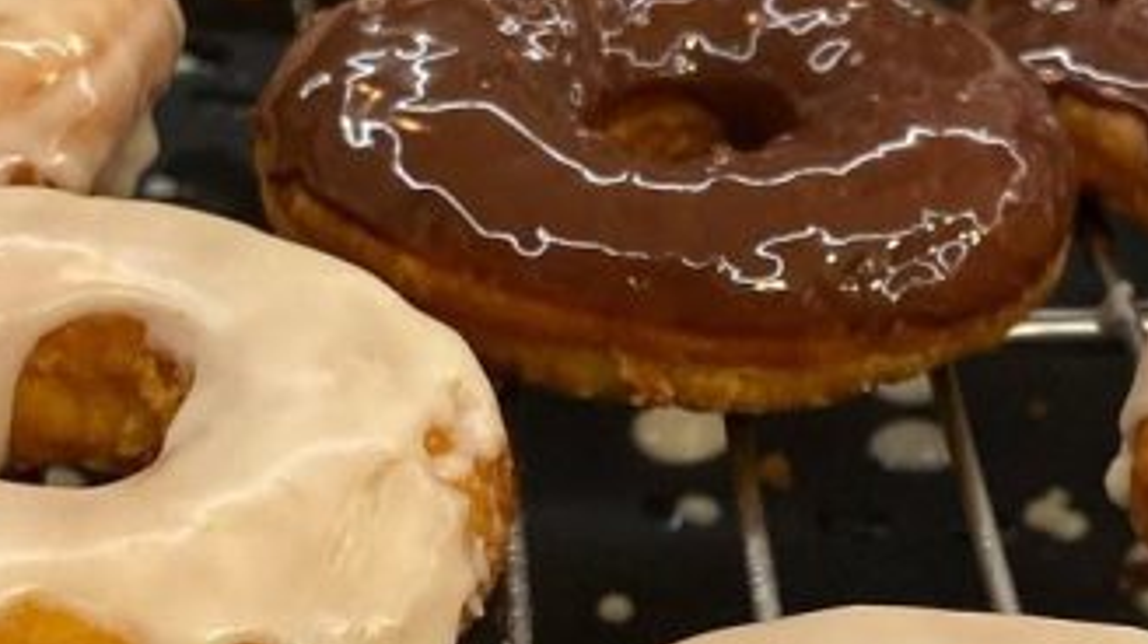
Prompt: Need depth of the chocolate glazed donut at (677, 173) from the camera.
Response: ~38.2 cm.

